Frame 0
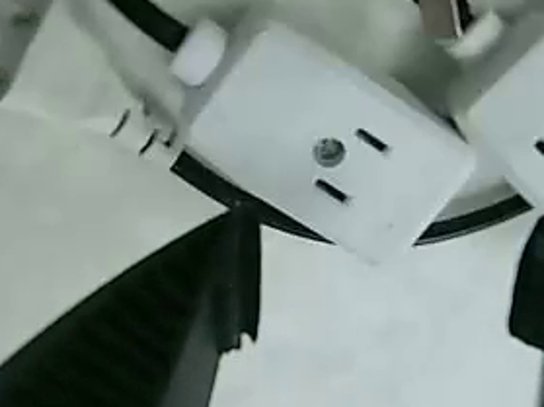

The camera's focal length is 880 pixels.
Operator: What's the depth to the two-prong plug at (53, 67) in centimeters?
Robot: 15.5
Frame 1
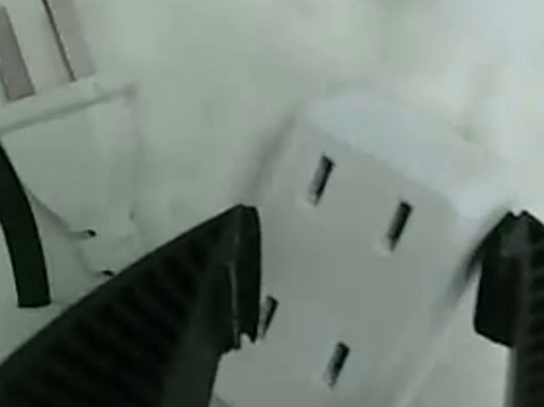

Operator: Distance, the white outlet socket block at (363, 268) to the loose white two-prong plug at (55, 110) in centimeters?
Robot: 6.0
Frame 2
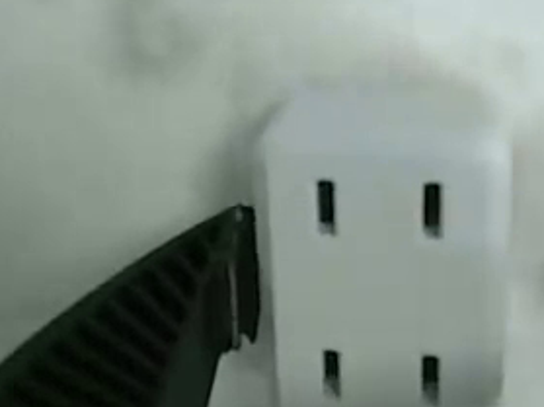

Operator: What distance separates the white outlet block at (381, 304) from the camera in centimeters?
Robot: 12.6
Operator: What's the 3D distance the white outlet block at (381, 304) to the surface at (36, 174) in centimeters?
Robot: 6.1
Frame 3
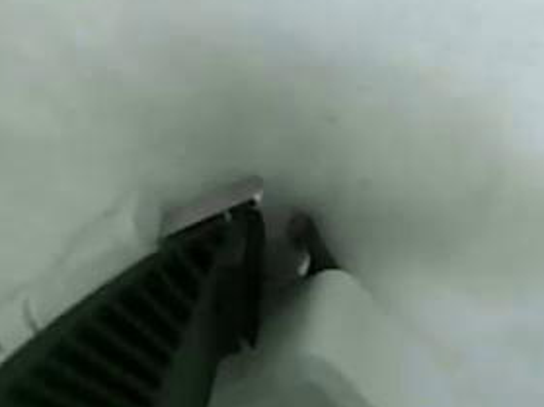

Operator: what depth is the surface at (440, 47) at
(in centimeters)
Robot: 13.1
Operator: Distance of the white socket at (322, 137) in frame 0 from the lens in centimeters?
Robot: 15.9
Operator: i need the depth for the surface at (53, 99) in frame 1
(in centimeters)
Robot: 15.3
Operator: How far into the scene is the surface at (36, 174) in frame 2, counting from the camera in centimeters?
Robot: 14.7
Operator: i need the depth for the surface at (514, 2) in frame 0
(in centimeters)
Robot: 17.2
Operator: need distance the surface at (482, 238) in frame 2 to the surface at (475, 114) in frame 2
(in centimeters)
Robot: 1.8
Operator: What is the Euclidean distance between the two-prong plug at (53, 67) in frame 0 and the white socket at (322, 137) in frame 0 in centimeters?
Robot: 4.9
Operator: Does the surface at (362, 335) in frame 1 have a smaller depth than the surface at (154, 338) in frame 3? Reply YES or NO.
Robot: NO
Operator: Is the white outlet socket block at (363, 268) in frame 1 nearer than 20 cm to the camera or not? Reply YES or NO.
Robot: YES
